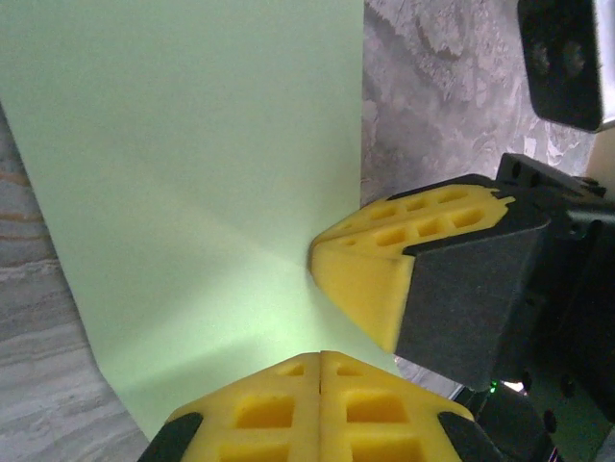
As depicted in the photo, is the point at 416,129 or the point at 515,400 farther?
the point at 515,400

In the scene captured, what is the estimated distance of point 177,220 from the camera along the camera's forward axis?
0.095 m

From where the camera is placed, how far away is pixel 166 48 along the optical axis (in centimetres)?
8.0

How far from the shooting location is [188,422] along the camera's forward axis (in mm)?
61

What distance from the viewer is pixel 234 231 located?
0.109 meters

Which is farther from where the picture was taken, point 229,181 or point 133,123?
point 229,181

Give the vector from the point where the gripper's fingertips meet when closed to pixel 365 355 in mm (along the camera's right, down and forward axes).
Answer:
(26, 28, 98)

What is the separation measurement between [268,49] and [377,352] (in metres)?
0.157

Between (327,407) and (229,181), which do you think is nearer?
(327,407)

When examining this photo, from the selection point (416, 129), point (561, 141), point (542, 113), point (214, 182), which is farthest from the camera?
point (561, 141)

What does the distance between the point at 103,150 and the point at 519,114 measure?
0.243m

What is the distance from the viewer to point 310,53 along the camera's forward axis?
10.8 cm

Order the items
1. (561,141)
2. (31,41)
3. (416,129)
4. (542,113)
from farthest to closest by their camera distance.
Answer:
1. (561,141)
2. (416,129)
3. (542,113)
4. (31,41)

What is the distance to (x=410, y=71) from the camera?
143 millimetres

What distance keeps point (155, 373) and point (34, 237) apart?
0.165 ft

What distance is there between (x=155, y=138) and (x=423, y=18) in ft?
0.362

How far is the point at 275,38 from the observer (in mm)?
98

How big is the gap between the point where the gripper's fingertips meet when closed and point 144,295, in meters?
0.048

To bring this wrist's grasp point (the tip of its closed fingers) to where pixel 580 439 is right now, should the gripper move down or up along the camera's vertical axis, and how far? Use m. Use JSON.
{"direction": "down", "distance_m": 0.022}

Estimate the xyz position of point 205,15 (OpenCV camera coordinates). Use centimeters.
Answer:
(-2.4, -4.8, 8.4)

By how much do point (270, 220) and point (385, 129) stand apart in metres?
0.061

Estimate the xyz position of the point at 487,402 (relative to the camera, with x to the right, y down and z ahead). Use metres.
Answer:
(0.166, 0.162, 0.354)

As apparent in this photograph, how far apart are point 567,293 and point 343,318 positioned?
8.4 centimetres

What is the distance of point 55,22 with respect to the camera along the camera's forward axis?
6.6 cm

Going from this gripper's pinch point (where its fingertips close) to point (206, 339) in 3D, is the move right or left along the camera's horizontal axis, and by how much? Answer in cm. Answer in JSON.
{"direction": "left", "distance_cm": 3.3}

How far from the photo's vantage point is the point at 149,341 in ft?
0.327

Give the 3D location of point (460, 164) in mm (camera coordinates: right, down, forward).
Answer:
(79, -36, 200)
